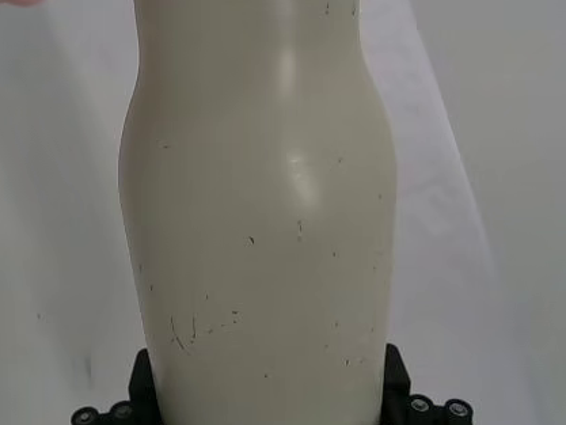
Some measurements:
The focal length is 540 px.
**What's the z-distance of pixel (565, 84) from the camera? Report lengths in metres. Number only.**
0.582

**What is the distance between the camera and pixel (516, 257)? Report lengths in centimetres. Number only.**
54.8

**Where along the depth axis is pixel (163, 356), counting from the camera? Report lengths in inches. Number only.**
5.3

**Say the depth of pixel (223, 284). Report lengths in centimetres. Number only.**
11.4

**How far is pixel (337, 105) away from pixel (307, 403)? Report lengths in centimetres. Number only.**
7.3

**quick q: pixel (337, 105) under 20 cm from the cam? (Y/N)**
Y

